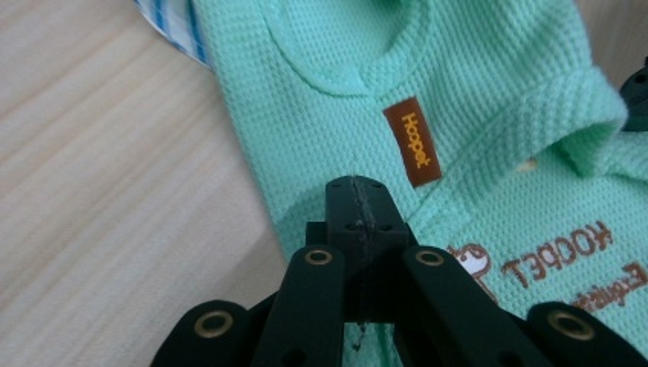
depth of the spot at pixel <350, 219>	8.1 cm
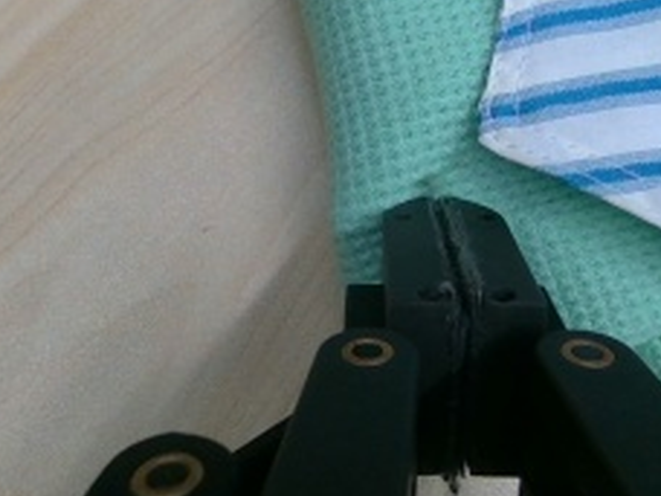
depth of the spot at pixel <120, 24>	12.9 cm
